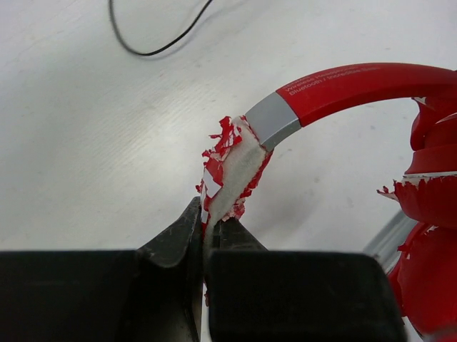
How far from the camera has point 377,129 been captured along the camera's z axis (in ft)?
1.114

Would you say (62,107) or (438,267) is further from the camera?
(62,107)

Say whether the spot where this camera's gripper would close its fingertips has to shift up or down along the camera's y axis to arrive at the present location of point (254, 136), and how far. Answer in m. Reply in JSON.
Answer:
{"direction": "up", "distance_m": 0.029}

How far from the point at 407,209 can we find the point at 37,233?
0.278 meters

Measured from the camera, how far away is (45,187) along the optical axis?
24.7cm

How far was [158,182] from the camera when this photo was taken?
0.894 feet

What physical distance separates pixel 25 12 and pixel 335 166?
34.0cm

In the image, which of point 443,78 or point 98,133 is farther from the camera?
point 98,133

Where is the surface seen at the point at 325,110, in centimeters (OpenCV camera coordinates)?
(3.3, -2.0, 9.0)

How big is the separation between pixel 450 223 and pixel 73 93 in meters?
0.284

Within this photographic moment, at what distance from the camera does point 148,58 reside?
26.9cm

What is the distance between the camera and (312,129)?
12.43 inches

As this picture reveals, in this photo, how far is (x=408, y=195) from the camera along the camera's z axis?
0.411 feet

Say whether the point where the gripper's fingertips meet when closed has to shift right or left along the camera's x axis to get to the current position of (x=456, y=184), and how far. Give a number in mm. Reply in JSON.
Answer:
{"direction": "right", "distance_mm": 96}

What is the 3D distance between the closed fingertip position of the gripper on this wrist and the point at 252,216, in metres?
0.155

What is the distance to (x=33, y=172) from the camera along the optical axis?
0.244 meters

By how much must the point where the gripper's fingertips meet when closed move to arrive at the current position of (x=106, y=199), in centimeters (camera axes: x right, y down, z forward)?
(-10.4, 0.8, 11.1)

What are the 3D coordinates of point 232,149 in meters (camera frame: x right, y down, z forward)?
(0.003, -0.008, 0.096)

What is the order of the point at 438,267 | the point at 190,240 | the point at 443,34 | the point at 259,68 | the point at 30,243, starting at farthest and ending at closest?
the point at 443,34, the point at 259,68, the point at 30,243, the point at 438,267, the point at 190,240

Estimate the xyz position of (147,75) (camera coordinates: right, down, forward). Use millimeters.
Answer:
(-73, -94, 269)

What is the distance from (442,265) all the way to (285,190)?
183mm

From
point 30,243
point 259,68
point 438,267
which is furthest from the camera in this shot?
point 259,68

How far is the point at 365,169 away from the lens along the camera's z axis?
0.335 metres

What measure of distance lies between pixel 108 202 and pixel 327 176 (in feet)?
0.774

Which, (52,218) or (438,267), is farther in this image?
(52,218)

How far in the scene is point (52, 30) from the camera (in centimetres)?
24.7

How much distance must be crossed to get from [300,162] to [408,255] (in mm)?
177
